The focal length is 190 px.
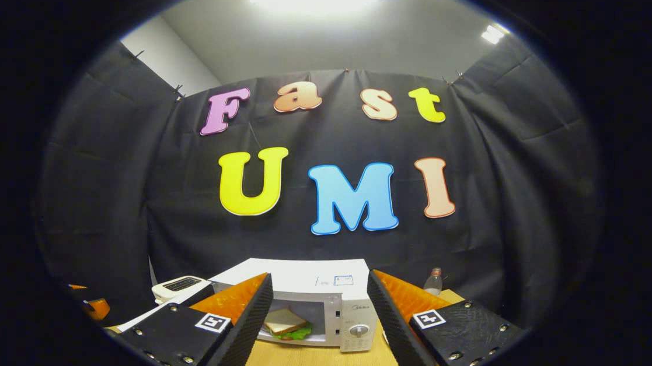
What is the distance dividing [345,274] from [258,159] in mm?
605

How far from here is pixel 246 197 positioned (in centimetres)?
70.6

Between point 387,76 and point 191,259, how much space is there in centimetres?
150.8

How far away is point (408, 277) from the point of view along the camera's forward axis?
636mm

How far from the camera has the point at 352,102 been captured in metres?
0.834

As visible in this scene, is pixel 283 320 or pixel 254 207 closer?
pixel 283 320

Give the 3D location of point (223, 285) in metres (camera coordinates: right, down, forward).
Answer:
(-0.236, 0.265, 0.325)

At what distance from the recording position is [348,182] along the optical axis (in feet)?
2.419

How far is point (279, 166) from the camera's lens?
2.426ft

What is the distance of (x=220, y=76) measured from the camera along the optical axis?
1791 mm

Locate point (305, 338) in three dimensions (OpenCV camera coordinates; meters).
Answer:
(-0.045, 0.434, 0.305)

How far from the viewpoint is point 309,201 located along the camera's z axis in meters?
0.716

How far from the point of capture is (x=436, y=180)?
735 millimetres

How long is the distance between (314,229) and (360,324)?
45.1cm

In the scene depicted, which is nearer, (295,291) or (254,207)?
(295,291)

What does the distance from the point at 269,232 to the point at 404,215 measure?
54.4 centimetres

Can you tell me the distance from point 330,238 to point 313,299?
375 millimetres

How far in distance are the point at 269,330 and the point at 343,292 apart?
236 mm

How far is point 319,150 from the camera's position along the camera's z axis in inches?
30.24

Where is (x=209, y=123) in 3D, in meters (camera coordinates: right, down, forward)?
(-0.592, -0.361, 0.788)

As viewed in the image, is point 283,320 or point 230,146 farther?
point 230,146
